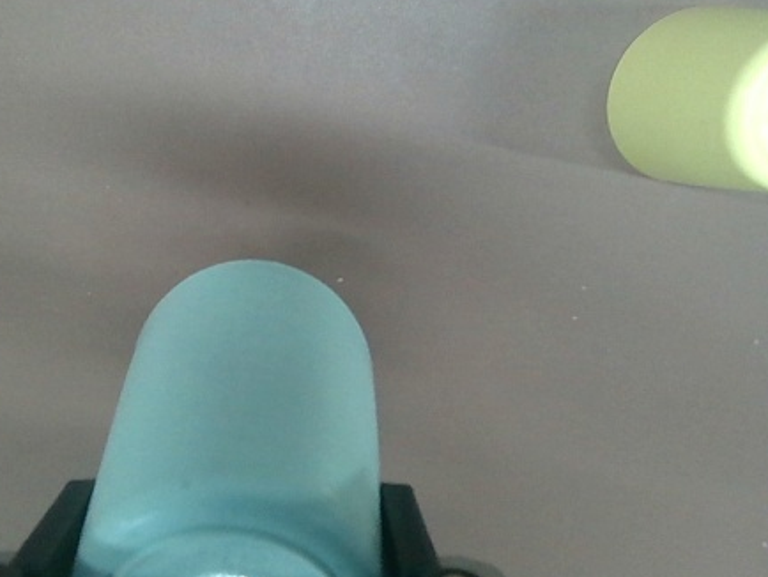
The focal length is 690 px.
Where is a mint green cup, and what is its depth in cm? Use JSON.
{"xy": [227, 572], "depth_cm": 11.6}
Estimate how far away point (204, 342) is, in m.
0.159
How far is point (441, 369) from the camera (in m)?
0.342
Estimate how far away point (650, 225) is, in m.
0.316
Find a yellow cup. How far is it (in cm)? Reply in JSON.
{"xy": [728, 96], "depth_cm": 22.8}
